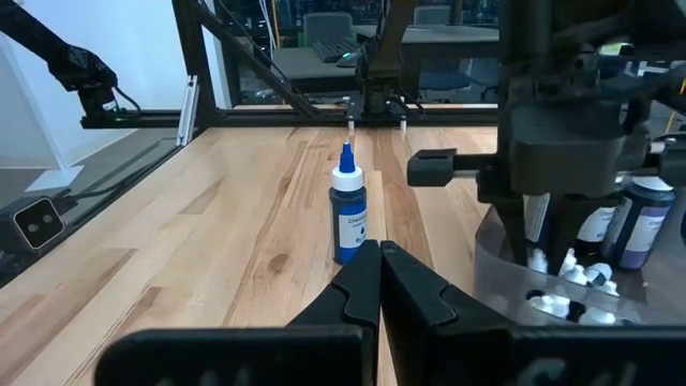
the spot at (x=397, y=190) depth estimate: 48.1 cm
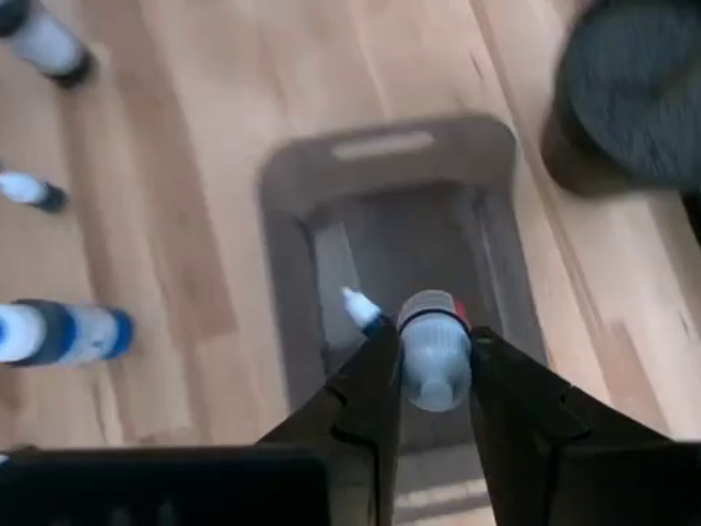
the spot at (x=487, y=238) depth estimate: 31.5 cm
